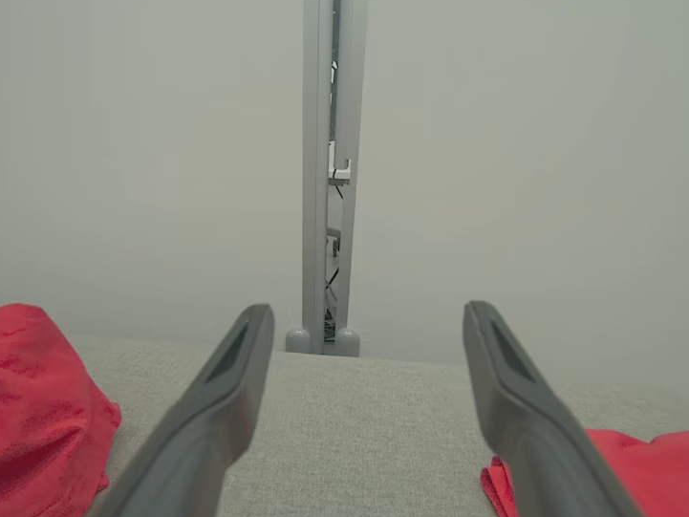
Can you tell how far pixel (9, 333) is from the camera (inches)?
About 9.5 in.

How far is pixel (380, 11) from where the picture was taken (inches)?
I'd estimate 22.8 in.

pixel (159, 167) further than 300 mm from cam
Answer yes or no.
Yes

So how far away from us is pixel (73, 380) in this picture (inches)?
About 10.1 in from the camera.

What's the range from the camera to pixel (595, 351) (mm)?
Maybe 707 mm.

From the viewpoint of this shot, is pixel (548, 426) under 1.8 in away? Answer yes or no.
No

